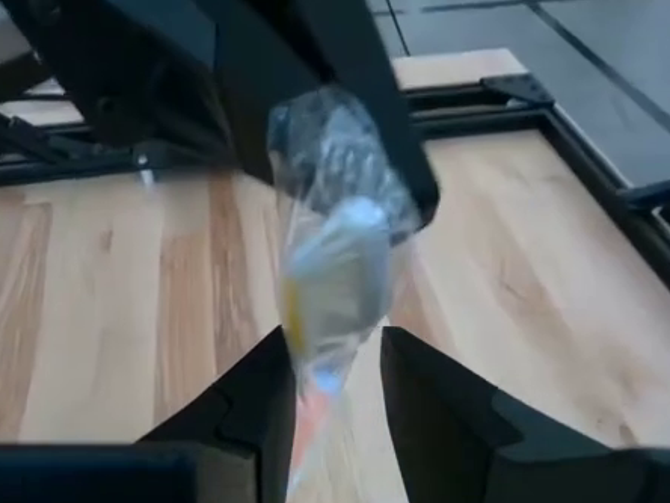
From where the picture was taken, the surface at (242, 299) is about 382 mm away.
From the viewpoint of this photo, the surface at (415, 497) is 85 mm away.
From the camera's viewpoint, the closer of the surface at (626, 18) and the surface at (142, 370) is the surface at (142, 370).
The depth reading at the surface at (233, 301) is 381 mm.
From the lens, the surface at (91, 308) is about 369 mm away.
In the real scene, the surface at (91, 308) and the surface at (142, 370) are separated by 75 mm, point to point.
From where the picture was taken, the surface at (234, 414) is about 64 mm away.
